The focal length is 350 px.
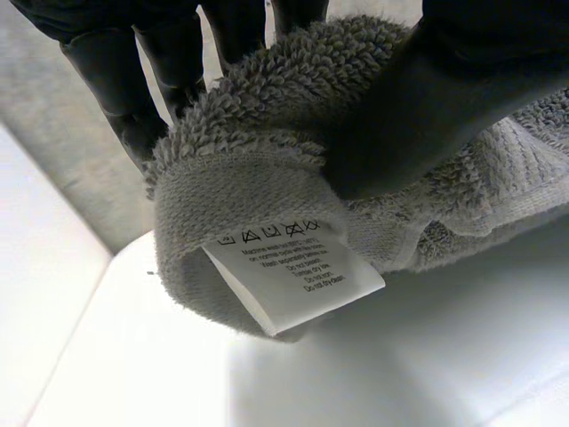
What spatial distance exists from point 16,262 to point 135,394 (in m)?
0.243

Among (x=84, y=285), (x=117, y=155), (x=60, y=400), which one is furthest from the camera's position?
(x=117, y=155)

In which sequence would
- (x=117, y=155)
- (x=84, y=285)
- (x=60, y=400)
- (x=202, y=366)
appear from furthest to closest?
(x=117, y=155), (x=84, y=285), (x=60, y=400), (x=202, y=366)

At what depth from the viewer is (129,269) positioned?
1.657 ft

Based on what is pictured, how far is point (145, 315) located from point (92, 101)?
0.373 m

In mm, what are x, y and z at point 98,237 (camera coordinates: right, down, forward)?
(-325, 36, 603)

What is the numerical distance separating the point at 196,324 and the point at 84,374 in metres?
0.128

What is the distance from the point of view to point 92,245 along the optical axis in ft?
1.861

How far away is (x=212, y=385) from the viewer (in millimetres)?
230

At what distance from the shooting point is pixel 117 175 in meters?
0.590

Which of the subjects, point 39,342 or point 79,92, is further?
point 79,92

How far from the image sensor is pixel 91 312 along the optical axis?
44.2 centimetres

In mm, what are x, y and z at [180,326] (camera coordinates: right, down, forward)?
(-94, 98, 309)

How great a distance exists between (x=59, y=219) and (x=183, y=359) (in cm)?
37.8

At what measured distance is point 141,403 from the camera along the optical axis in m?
0.251

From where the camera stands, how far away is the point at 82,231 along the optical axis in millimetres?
563

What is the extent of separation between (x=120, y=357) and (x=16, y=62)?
1.535ft

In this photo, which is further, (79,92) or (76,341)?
(79,92)

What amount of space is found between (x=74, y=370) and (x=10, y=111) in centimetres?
41.6

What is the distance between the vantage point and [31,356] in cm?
34.1

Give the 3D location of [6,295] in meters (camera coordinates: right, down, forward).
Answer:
(-0.286, 0.081, 0.355)

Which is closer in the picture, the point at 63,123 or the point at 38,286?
the point at 38,286

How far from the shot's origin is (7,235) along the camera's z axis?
40.1 cm
